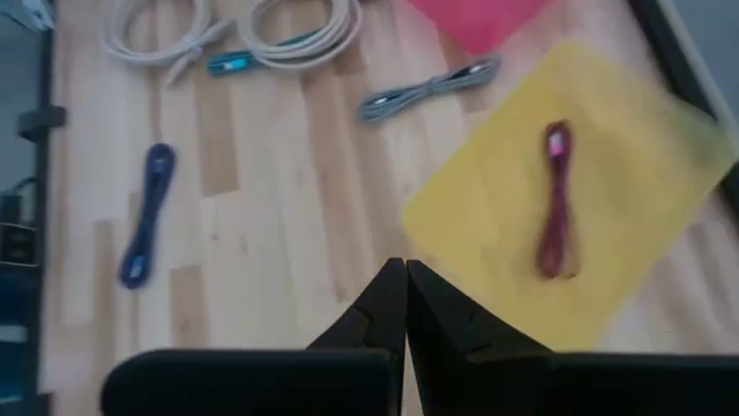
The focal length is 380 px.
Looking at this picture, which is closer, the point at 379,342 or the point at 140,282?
the point at 379,342

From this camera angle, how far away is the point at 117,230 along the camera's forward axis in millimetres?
426

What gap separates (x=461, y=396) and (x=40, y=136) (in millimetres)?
605

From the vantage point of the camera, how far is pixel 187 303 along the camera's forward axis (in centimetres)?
39.6

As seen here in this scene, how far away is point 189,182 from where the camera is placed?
0.434 m

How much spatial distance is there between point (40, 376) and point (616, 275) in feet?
1.939

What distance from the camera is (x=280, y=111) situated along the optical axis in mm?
449

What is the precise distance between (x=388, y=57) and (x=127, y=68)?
33.8cm

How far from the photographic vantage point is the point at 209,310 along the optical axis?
0.392 meters

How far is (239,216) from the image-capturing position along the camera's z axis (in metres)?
0.417

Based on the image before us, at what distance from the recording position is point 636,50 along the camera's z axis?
428 millimetres

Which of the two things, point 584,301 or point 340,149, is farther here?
point 340,149

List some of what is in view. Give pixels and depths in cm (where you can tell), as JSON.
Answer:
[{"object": "yellow tray", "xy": [508, 231], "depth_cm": 38.6}, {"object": "maroon cable", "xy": [557, 199]}]

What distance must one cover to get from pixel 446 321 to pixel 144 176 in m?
0.469

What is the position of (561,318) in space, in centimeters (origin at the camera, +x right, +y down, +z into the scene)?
(18.3, 10.2, 35.8)

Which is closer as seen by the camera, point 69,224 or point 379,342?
point 379,342

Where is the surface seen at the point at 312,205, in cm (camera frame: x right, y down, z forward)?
(-6.3, -0.6, 41.3)

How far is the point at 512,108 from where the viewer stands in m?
0.421
